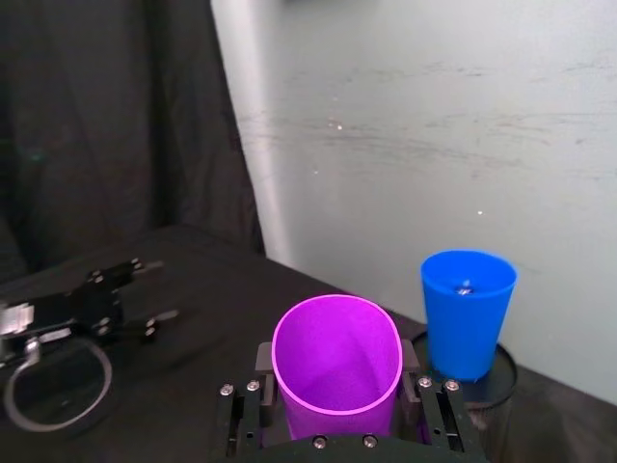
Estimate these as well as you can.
**Question:** distance from camera to the point at (x=67, y=328) (mm)?
**Answer:** About 363mm

**Question:** Tell me how far it is between the blue cup seen at (x=466, y=312) and the point at (x=544, y=222). Give it in mm.
**Answer:** About 485mm

**Question:** distance the point at (x=145, y=44) and the point at (x=67, y=328)
Give it in mm.
**Answer:** About 641mm

**Question:** camera to the blue cup seen at (x=466, y=312) distance pls
Give it in mm.
**Answer:** About 236mm

**Question:** What's the depth of the point at (x=544, y=222) in this frame (mm)?
**Answer:** About 619mm

**Question:** Which lies at a shorter distance from the camera: the point at (x=167, y=372) or the point at (x=370, y=111)?
**Answer:** The point at (x=167, y=372)

